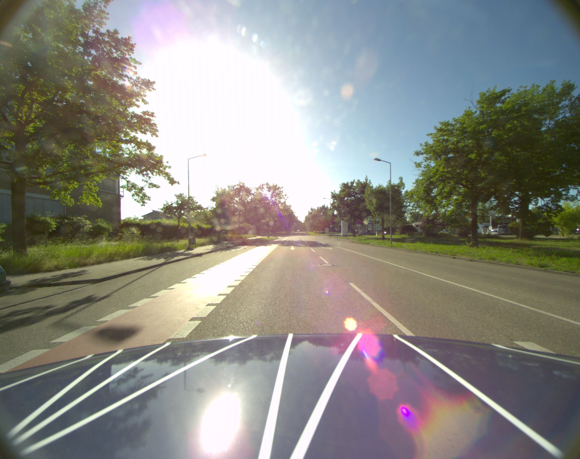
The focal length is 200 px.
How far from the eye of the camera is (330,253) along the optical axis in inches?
578

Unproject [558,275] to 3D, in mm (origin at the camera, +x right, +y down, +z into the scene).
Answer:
(9878, 1616, 7522)

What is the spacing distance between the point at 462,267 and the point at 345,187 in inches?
1150

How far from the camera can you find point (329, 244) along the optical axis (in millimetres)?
24904

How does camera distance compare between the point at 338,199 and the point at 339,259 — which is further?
the point at 338,199

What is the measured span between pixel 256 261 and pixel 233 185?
122 ft

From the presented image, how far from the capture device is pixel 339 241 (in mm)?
29766

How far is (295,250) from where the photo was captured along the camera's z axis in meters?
17.1

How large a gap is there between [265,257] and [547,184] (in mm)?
15544

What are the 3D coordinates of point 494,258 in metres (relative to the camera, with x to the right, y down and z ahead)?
(10.59, 1.41, 10.60)

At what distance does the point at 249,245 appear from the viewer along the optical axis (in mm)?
25151

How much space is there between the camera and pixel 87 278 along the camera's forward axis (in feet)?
25.0

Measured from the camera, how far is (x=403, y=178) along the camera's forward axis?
80.5 feet

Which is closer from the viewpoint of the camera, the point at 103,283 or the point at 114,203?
the point at 103,283

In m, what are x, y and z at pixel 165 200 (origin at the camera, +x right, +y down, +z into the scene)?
(-12.77, -3.22, 20.68)

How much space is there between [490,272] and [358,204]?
2925 centimetres

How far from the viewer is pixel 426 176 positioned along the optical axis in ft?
47.8

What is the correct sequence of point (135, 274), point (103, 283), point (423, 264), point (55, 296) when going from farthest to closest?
point (423, 264) > point (135, 274) > point (103, 283) > point (55, 296)

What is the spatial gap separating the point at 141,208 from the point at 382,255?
17.3 metres

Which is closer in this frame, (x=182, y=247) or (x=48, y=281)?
(x=48, y=281)

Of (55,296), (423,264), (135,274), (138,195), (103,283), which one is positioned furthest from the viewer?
(138,195)

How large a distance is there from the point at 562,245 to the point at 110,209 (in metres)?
41.0

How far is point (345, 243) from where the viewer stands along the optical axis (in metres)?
25.7
